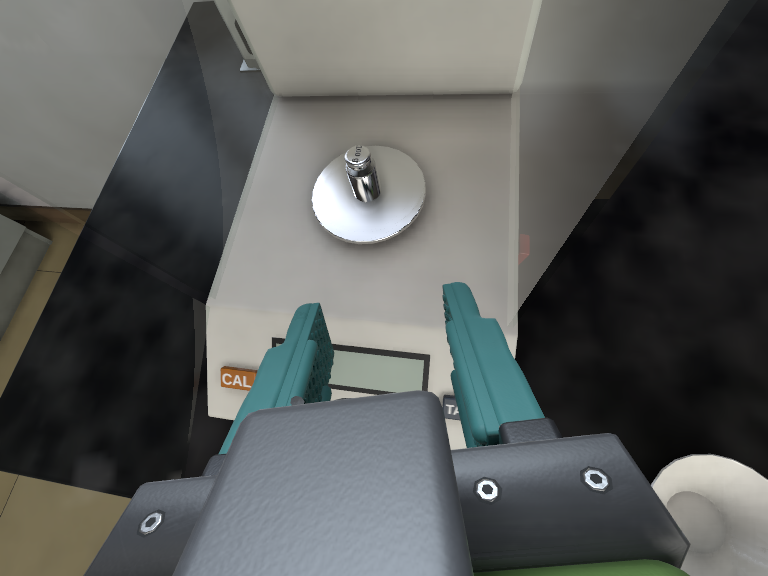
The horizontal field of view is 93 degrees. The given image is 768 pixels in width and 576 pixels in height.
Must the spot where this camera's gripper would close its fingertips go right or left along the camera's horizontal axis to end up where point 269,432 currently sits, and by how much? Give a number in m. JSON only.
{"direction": "left", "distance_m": 0.017}

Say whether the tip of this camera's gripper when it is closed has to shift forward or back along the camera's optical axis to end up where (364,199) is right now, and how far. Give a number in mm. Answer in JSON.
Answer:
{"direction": "forward", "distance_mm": 116}

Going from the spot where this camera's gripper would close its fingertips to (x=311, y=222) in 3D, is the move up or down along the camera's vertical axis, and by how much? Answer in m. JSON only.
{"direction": "up", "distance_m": 0.067}

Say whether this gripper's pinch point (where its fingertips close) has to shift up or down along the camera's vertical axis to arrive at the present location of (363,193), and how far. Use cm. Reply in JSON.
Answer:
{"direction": "up", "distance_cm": 8.4}

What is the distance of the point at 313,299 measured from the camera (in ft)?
0.88

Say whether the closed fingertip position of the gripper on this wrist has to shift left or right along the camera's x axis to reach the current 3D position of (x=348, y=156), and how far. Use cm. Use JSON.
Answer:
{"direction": "left", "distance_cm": 2.5}

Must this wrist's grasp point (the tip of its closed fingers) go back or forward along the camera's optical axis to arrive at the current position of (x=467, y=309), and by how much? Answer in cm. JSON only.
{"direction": "back", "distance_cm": 2.9}

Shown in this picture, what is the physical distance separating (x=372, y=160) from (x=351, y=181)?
2.1 centimetres

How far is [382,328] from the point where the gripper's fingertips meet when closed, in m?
0.10

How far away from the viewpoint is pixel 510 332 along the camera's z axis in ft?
0.79

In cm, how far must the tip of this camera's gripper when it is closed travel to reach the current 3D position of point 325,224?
14.0

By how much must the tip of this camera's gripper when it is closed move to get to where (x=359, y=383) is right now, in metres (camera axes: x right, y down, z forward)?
(-0.018, 0.055, 0.104)

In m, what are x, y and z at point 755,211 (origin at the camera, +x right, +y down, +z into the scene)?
(0.332, -0.068, 0.323)

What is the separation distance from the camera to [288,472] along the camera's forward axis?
4.6cm

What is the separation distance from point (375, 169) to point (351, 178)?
1.8 cm

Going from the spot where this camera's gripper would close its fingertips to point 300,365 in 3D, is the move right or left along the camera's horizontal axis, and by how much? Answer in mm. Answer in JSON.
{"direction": "left", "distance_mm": 28}

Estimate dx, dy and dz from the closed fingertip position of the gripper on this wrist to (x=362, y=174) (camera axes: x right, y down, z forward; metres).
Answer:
(-0.016, -0.093, 0.093)

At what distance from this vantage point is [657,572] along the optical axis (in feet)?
0.16

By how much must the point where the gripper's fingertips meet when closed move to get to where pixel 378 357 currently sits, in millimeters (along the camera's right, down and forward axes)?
(-5, 35, 99)

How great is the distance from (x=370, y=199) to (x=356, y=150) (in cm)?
4.0
